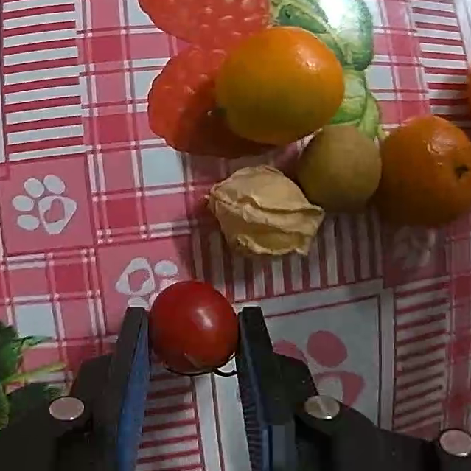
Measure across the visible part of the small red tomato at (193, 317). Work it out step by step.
Physical span ≈ 2.4 cm
Opposite edges: (193, 281), (193, 372)
Span in the image = 372 − 281 = 91 px
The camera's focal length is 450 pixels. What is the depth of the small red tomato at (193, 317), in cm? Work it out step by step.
Distance = focal length × physical span / span in the image = 450 × 2.4 / 91 = 11.9 cm
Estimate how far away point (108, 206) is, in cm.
13.6
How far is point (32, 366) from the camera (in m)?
0.132
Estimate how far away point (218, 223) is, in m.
0.128
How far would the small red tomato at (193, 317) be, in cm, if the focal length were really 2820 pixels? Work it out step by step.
Distance = focal length × physical span / span in the image = 2820 × 2.4 / 91 = 74.4 cm
